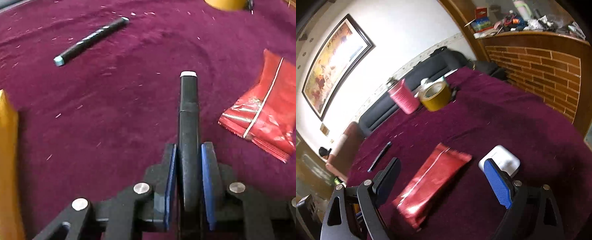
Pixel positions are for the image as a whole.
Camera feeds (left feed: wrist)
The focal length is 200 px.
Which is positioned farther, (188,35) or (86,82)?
(188,35)

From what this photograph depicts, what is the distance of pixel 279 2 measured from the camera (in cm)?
38.5

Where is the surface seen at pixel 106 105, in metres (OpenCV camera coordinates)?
(-0.048, -0.016, 0.231)

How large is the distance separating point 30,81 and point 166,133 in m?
0.218

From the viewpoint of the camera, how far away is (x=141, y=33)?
1.032 feet

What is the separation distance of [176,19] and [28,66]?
0.277m

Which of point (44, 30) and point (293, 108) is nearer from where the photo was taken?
point (293, 108)

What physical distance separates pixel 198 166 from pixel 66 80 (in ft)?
0.725

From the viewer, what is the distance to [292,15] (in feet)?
1.130

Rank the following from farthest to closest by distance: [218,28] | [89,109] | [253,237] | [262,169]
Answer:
[218,28], [89,109], [262,169], [253,237]

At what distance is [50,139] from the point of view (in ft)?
0.686

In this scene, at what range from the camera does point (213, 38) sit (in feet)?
0.981

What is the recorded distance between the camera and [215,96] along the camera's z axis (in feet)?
0.750

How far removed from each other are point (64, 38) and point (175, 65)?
21.4cm

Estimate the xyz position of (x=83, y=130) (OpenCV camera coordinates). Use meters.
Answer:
(-0.071, 0.013, 0.214)

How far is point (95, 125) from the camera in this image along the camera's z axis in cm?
21.7

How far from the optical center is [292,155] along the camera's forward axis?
0.569 feet
